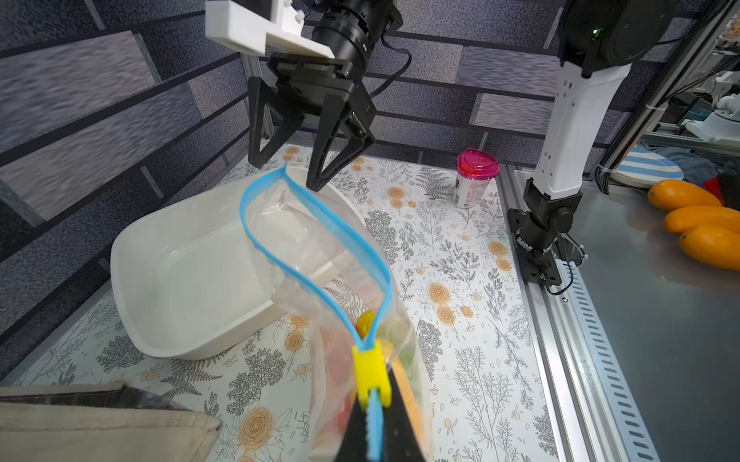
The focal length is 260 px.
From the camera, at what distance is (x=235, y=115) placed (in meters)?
0.733

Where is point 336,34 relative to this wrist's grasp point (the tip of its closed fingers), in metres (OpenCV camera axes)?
(-0.033, -0.212, 0.134)

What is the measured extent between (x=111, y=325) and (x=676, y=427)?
82.3 centimetres

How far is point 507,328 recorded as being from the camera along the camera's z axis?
1.427ft

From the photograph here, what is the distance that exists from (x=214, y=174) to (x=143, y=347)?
19.48 inches

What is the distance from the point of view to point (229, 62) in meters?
0.678

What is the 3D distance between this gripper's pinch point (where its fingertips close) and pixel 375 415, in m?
0.026

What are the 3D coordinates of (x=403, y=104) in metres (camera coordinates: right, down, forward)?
(0.083, -0.330, 0.736)

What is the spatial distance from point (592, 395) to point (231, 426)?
495 mm

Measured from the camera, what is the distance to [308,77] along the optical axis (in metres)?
0.229

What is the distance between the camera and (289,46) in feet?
0.653

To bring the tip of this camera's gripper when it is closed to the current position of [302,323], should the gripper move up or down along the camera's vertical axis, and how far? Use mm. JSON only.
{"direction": "down", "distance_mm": 92}

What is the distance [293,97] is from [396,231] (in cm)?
36.1

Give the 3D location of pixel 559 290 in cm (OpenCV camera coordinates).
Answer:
(35.0, 10.8, 49.0)

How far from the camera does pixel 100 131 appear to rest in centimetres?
42.7

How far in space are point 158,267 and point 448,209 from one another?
594 millimetres

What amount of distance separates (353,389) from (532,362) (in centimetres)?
39.0

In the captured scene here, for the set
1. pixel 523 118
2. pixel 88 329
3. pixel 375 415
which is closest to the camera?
pixel 375 415

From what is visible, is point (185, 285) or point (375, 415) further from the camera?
point (185, 285)

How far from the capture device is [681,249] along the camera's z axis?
58.0 centimetres

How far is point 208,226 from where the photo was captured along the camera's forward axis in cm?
51.0

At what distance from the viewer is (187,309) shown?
414 mm

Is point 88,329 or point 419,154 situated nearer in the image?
point 88,329

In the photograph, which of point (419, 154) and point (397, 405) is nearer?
point (397, 405)

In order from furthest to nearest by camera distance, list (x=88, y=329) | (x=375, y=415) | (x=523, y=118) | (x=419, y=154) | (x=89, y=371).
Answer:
(x=419, y=154), (x=523, y=118), (x=88, y=329), (x=89, y=371), (x=375, y=415)

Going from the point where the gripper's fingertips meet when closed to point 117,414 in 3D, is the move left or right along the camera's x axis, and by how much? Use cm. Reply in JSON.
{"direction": "left", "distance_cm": 21.6}

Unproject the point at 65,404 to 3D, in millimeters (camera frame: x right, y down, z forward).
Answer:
(-304, 161, 255)
